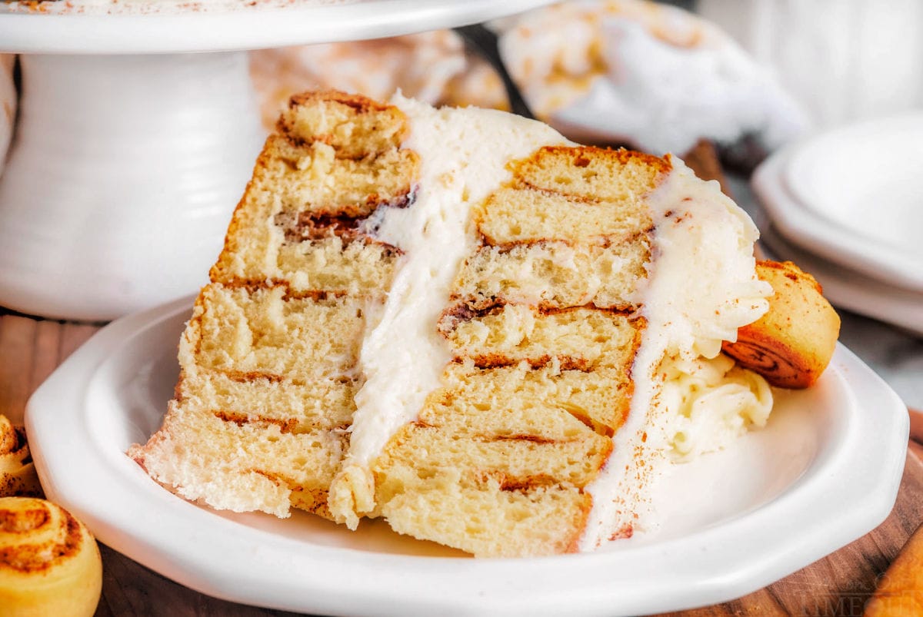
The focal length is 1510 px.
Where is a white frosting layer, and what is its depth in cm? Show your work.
Pixel: (430, 261)
Endpoints: (358, 488), (480, 109)
Apparent span = sqrt((480 - 358)^2 + (488 - 109)^2) = 398 px
True span ≈ 10.0 cm
Depth = focal length * true span / apparent span = 1510 * 10.0 / 398 = 37.9 cm
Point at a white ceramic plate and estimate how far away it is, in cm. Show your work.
Pixel: (388, 570)
Endpoints: (45, 486), (878, 519)
Apparent span = sqrt((878 - 45)^2 + (519 - 486)^2) = 834 px
True span ≈ 18.0 cm
Depth = focal length * true span / apparent span = 1510 * 18.0 / 834 = 32.6 cm
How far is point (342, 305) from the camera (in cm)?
38.2
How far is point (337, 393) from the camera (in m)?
0.368
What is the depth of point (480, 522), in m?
0.333
